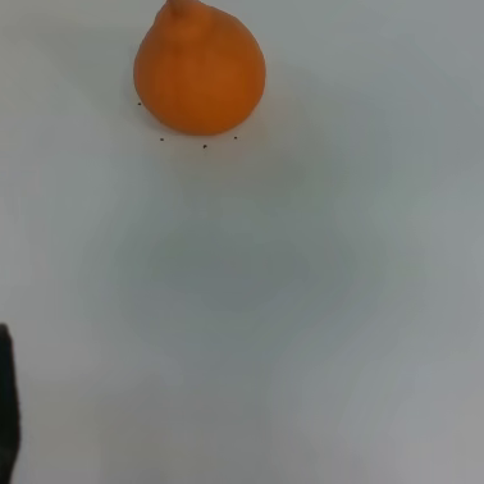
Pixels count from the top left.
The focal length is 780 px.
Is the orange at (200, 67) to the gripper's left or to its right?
left
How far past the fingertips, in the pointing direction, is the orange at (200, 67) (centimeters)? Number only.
34.0
